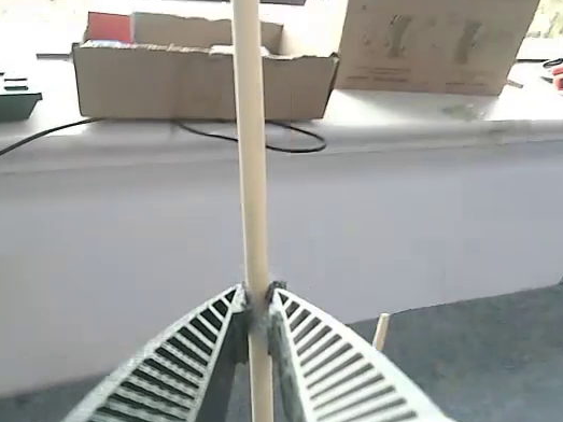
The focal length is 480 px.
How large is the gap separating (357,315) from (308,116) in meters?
0.293

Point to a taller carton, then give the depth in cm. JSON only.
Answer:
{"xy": [446, 22], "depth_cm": 46.2}

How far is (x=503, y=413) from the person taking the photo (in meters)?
0.505

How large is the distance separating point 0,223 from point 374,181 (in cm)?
32.7

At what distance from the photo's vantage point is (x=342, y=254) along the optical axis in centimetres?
52.2

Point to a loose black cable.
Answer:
(293, 152)

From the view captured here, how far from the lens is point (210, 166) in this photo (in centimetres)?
40.5

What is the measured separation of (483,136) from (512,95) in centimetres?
10.0

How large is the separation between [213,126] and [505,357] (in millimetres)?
444

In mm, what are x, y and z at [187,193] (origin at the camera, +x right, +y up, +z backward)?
(-80, 15, -414)

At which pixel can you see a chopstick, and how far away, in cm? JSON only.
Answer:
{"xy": [249, 124], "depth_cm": 12.6}

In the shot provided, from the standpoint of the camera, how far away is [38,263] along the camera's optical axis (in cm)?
40.4

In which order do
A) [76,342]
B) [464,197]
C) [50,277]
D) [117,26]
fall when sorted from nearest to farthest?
1. [117,26]
2. [50,277]
3. [76,342]
4. [464,197]

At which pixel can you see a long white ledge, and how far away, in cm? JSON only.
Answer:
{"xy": [413, 124], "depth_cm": 43.2}

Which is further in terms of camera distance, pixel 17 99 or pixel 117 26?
pixel 117 26

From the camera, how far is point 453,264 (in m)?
0.596

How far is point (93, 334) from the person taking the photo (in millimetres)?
465

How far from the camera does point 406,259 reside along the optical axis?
56.2 centimetres

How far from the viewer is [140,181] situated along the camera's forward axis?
0.392 m

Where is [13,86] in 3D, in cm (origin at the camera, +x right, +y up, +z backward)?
(-18.3, 8.5, -33.3)

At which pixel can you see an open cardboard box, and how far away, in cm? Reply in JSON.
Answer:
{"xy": [199, 75], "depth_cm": 34.5}

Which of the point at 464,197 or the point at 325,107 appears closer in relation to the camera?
the point at 325,107
